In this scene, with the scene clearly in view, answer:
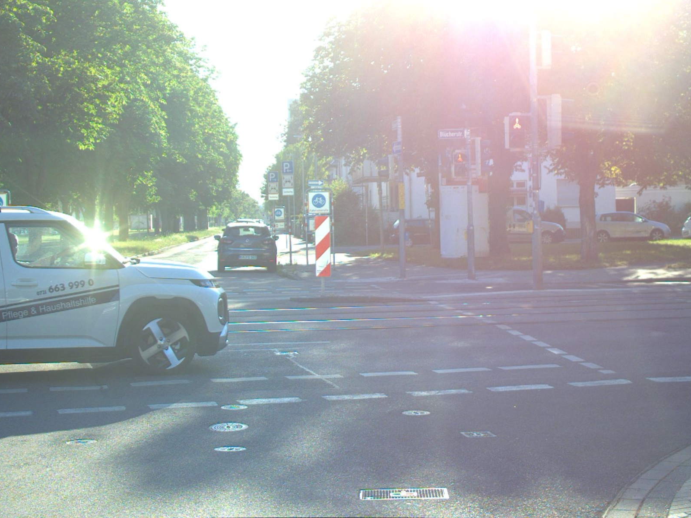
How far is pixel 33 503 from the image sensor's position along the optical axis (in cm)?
807

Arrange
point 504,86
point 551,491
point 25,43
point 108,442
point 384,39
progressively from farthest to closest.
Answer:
point 384,39 → point 25,43 → point 504,86 → point 108,442 → point 551,491

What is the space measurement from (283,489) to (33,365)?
5.79 meters

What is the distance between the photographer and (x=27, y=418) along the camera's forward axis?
11308mm

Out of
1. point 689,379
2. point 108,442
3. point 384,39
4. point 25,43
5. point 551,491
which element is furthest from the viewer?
point 384,39

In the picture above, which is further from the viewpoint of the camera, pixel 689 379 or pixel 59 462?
pixel 689 379

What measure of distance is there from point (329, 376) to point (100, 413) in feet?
9.09

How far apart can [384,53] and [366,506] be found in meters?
36.7

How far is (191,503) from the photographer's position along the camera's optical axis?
26.3 ft

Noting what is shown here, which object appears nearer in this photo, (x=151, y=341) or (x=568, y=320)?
(x=151, y=341)

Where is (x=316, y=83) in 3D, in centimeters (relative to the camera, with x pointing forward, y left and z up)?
(5502, 107, 649)

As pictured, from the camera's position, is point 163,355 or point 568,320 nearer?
point 163,355

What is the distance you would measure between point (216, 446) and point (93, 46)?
3644 centimetres

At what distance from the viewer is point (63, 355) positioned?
528 inches

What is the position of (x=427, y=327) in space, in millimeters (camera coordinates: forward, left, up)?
(18008, -992, -833)

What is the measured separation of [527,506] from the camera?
7.93 metres

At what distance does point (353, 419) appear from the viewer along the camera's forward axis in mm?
10911

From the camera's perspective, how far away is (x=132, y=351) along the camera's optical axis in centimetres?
1351

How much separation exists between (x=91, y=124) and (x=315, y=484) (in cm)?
4768

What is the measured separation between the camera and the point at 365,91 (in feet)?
151

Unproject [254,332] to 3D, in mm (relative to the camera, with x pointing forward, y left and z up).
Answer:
(17906, 1103, -887)

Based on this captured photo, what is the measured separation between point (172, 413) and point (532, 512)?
4.42 meters

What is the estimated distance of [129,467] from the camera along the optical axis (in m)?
9.19
